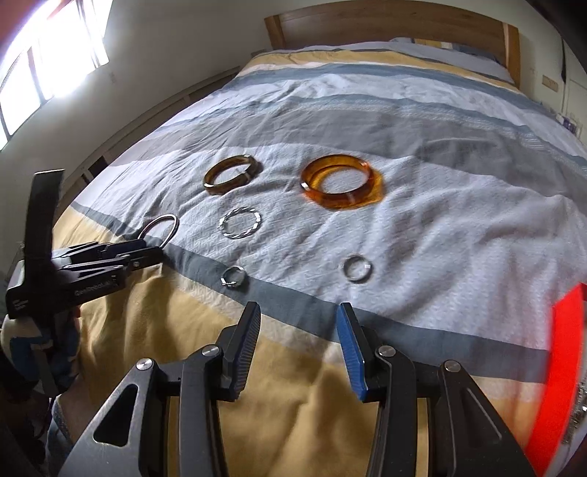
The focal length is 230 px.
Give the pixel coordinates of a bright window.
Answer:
(55,55)

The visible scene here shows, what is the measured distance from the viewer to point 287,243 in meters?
0.18

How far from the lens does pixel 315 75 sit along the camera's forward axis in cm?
65.6

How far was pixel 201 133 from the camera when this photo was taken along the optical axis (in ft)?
1.41

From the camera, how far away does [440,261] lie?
0.14 meters

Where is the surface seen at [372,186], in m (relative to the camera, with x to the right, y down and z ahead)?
(0.071, -0.060, 0.202)

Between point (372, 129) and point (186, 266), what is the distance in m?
0.29

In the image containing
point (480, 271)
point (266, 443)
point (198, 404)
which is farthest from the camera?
point (480, 271)

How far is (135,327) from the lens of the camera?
0.15 meters

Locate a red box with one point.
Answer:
(561,367)

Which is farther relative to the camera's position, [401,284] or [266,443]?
[401,284]

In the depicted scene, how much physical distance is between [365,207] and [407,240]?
50 mm

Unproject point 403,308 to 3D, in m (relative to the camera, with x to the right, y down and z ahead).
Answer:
(0.065, 0.036, 0.127)

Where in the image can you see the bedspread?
(440, 239)

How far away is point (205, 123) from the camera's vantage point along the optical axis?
48.4 centimetres

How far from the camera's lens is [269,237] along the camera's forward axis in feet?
0.62

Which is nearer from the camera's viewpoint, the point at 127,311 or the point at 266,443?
the point at 266,443

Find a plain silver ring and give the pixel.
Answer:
(357, 273)

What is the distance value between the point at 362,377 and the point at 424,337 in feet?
0.23

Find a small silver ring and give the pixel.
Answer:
(233, 276)

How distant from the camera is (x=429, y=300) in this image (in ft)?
0.41

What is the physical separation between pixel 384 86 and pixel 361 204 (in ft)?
1.52
